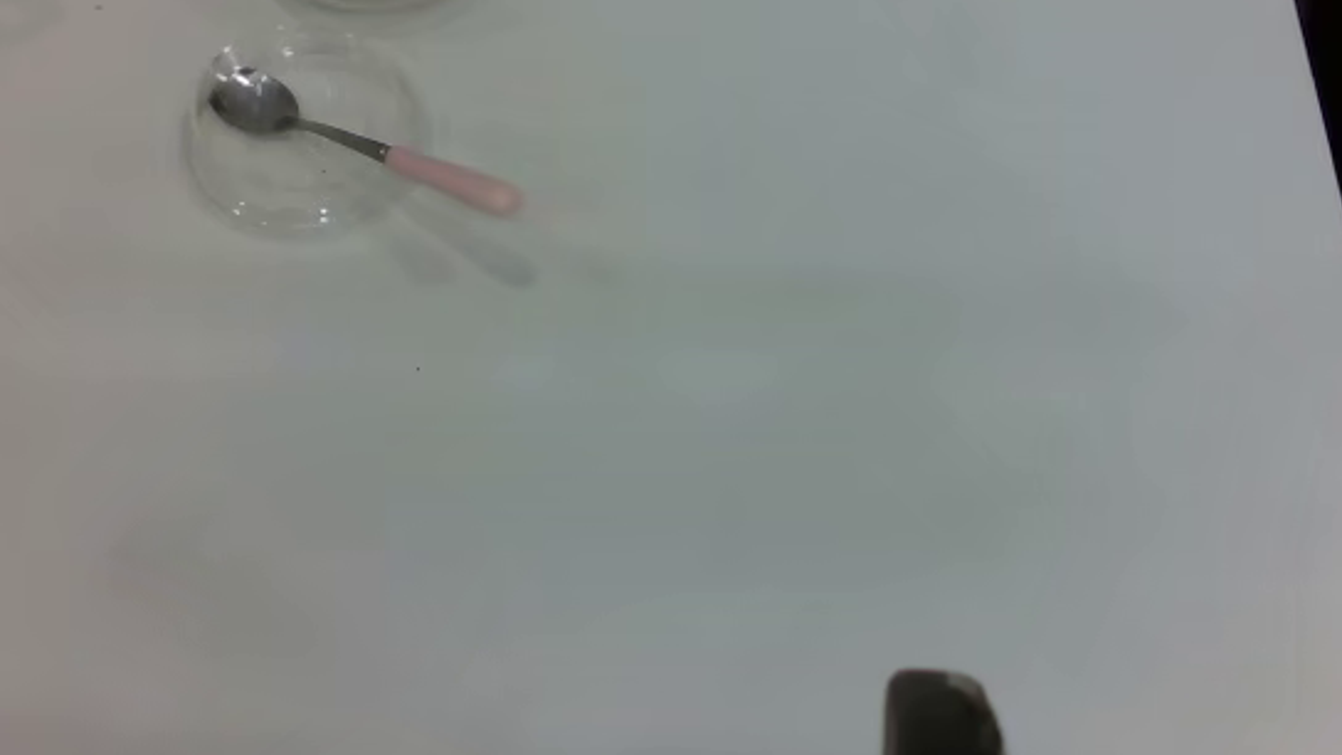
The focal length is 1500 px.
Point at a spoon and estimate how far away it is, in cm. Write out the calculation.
Location: (247, 99)
Edges: (216, 85), (504, 214)
Size in the image = sqrt((504 - 216)^2 + (214 - 85)^2) = 316 px
Real size ≈ 12.1 cm
Distance = focal length * real size / size in the image = 1500 * 12.1 / 316 = 57.4 cm
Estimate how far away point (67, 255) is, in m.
0.536
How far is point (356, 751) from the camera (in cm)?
45.6
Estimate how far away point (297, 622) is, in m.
0.475
